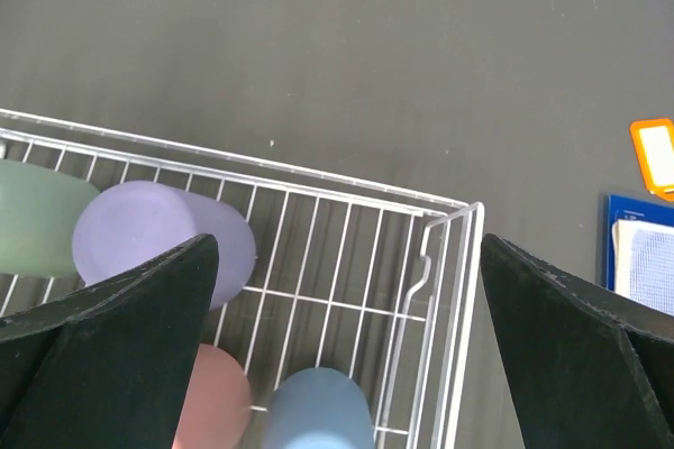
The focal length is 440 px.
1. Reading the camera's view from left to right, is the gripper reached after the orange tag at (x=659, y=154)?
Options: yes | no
no
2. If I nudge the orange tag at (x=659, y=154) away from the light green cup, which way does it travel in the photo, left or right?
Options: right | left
right
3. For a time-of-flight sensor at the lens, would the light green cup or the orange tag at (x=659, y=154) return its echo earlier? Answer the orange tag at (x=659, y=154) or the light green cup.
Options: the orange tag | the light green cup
the light green cup
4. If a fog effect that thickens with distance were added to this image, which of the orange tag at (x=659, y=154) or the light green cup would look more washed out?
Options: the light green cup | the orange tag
the orange tag
